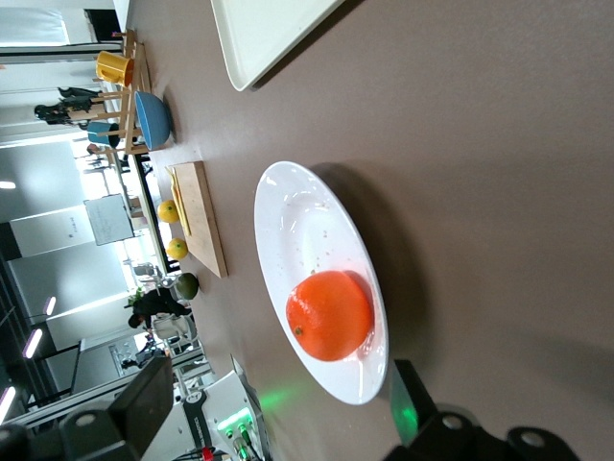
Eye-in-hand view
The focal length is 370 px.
Prompt: Is the breadth of the orange at (329, 316) smaller than 1.2 inches?
Response: no

